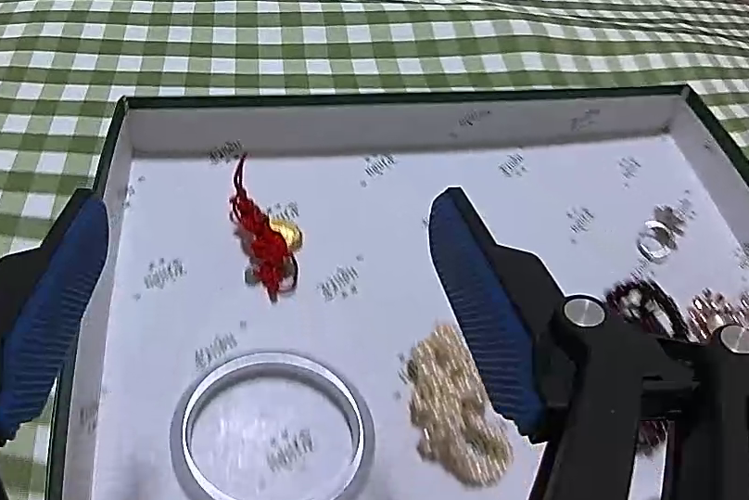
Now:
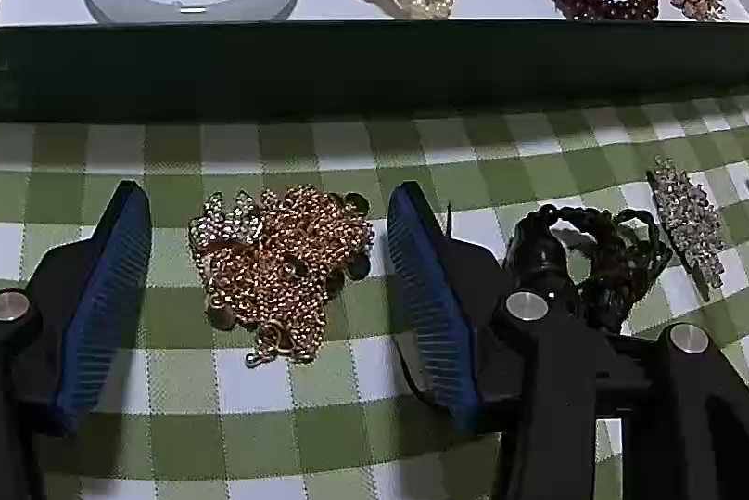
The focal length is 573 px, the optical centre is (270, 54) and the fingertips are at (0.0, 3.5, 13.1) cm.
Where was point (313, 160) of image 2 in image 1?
out of view
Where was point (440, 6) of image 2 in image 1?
[495, 463]
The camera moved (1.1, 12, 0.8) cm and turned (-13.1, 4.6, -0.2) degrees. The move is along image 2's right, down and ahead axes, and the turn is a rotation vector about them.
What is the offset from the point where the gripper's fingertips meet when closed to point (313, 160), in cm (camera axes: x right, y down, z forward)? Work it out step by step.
Same point in image 1: out of view, so can't triangulate
Depth by eye ≈ 14.1 cm
Right of the camera = (x - centre x) × depth / focal length = (313 - 270) × 14.1 / 573 = 1.1 cm
Down from the camera = (y - centre y) × depth / focal length = (160 - 54) × 14.1 / 573 = 2.6 cm
From the fingertips = (right, down, depth) - fingertips = (1.1, 2.6, 14.1) - (0.0, 3.5, 13.1) = (1.1, -0.9, 1.0) cm
Between the fingers? maybe
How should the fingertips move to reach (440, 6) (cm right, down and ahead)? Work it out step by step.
Same point in image 1: (495, 463)
Lens distortion: too large to triangulate
Depth by eye ≈ 17.5 cm
Right of the camera ≈ 5.4 cm
Down from the camera ≈ -1.5 cm
From the fingertips = (right, down, depth) - fingertips = (5.4, -1.5, 17.5) - (0.0, 3.5, 13.1) = (5.4, -5.0, 4.4) cm
Between the fingers? no
